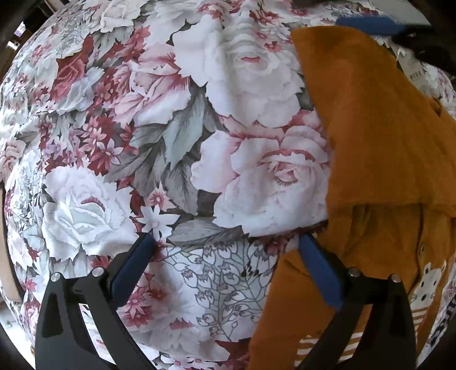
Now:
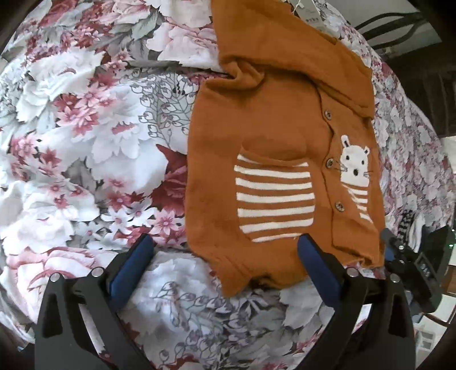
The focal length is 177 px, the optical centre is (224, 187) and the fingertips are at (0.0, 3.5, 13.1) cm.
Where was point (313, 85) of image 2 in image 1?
[420, 210]
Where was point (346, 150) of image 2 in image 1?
[424, 277]
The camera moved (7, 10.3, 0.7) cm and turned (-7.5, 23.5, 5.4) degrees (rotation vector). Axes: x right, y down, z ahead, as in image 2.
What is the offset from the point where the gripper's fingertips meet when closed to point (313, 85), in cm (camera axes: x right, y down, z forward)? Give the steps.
In image 1: (420, 210)
Lens distortion: too large to triangulate
Depth ≈ 17.5 cm
Right of the camera ≈ 11.2 cm
Down from the camera ≈ -12.9 cm
From the fingertips = (right, down, depth) − fingertips = (11.2, -12.9, 17.5) − (0.0, 3.5, 13.1) = (11.2, -16.4, 4.4) cm
Between the fingers? no
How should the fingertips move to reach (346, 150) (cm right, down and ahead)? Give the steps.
In image 1: (424, 277)
Lens distortion: too large to triangulate
Depth ≈ 19.3 cm
Right of the camera ≈ 16.5 cm
Down from the camera ≈ -5.0 cm
From the fingertips = (right, down, depth) − fingertips = (16.5, -5.0, 19.3) − (0.0, 3.5, 13.1) = (16.5, -8.5, 6.2) cm
Between the fingers? no
